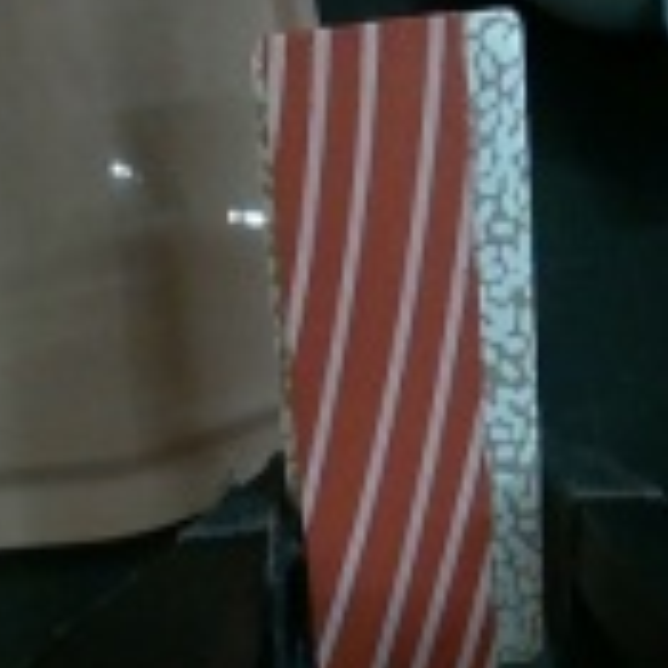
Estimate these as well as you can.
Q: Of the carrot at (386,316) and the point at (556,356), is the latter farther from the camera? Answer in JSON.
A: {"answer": null}
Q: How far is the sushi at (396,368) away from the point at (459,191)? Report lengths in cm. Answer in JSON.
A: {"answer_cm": 1.9}
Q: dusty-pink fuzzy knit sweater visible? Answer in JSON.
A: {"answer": false}
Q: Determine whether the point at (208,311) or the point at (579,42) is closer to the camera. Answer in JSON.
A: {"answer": "point at (208,311)"}
